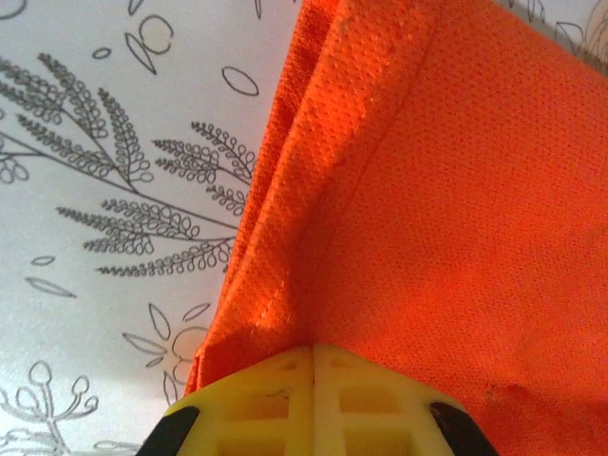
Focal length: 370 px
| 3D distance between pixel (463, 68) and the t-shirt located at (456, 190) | 0.028 m |
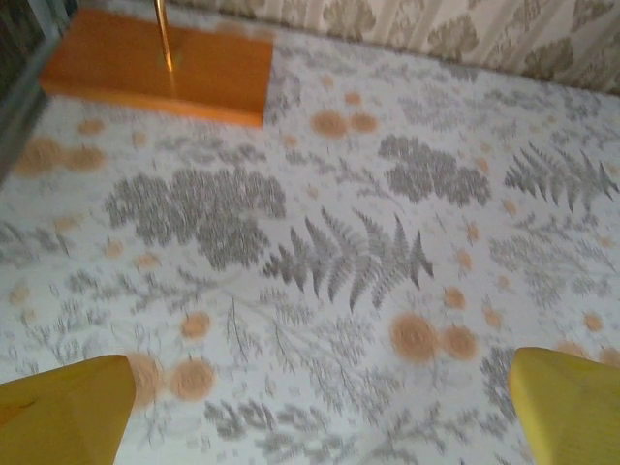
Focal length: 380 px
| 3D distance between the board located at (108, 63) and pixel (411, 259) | 0.355 m |
